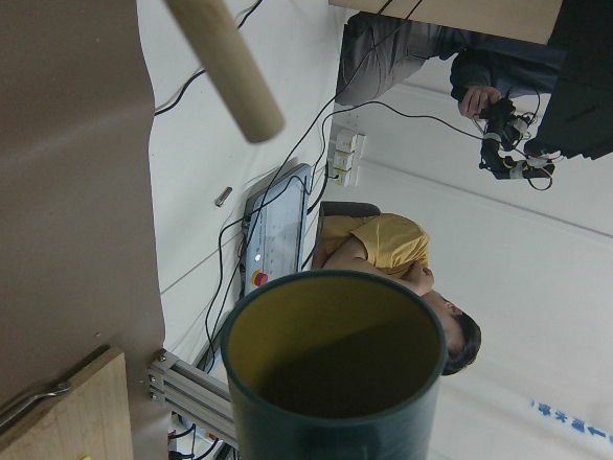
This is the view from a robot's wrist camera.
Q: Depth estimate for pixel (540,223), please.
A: around 221.6 centimetres
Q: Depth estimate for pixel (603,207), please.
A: around 205.5 centimetres
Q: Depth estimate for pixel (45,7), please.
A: around 32.3 centimetres
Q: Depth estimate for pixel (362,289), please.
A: around 18.2 centimetres
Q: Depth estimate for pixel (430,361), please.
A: around 15.7 centimetres
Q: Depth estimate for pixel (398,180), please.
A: around 248.8 centimetres
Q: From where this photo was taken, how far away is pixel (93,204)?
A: around 42.0 centimetres
